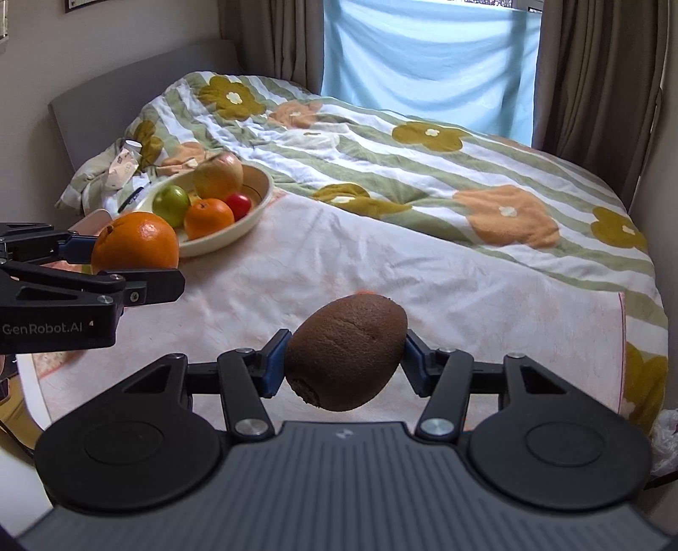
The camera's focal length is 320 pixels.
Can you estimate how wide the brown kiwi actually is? about 0.042 meters
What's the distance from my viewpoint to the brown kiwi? about 0.114 meters
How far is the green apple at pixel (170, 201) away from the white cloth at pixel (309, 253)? about 0.187 meters
